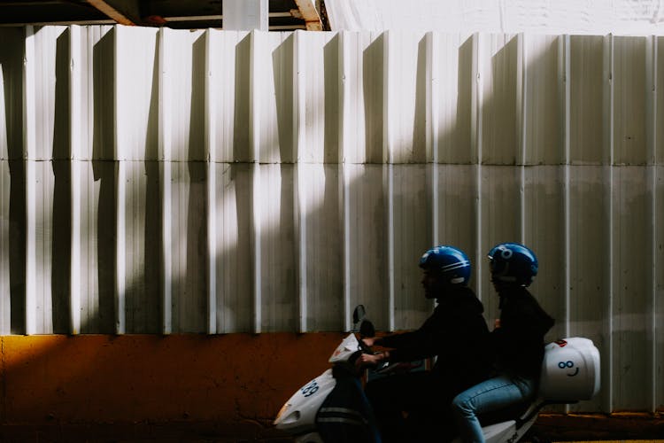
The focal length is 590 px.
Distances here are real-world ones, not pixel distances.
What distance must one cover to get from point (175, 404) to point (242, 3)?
438 centimetres

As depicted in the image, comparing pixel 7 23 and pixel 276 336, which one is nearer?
pixel 276 336

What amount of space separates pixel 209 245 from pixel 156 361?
50.8 inches

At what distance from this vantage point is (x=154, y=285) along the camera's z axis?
19.7 feet

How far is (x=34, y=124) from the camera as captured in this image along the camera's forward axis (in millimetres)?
5934

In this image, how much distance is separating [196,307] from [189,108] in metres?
2.05

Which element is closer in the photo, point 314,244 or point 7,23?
point 314,244

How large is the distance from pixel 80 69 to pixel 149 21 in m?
3.31

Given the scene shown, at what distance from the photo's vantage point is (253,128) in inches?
236

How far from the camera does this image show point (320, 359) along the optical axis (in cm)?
602

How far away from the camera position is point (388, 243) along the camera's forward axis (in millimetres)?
6066

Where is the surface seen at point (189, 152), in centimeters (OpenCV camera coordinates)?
(-147, -71, 602)

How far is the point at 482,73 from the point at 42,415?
572cm

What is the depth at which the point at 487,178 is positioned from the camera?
20.3 feet

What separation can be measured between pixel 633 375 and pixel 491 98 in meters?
3.30

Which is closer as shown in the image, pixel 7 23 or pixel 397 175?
pixel 397 175

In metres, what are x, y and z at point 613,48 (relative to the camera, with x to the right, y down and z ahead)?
(2.99, -1.84, 6.21)

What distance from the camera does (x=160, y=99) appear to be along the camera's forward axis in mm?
5934

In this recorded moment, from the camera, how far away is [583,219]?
20.5 feet

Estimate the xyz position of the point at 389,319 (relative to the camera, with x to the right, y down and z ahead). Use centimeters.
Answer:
(60, 101, 605)

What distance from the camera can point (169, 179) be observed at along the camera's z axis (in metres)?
5.97
